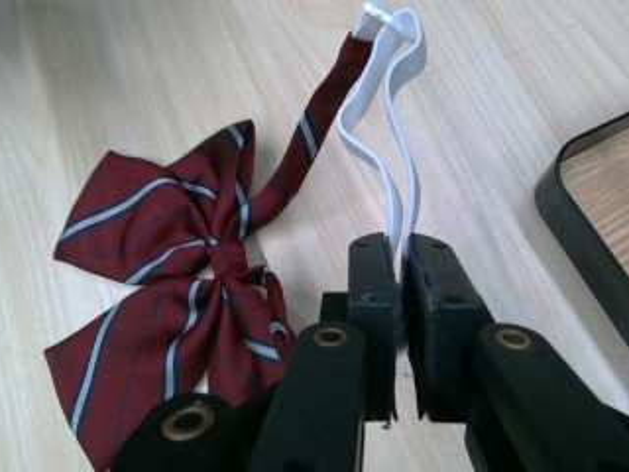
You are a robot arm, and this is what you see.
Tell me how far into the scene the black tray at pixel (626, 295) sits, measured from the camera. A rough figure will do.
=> About 16 cm
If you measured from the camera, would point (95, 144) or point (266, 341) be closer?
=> Point (266, 341)
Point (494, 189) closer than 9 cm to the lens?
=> No
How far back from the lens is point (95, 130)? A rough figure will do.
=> About 25 cm
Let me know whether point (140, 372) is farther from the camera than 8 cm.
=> Yes
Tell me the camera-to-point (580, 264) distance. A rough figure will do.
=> About 18 cm
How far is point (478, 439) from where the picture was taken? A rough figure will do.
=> About 7 cm
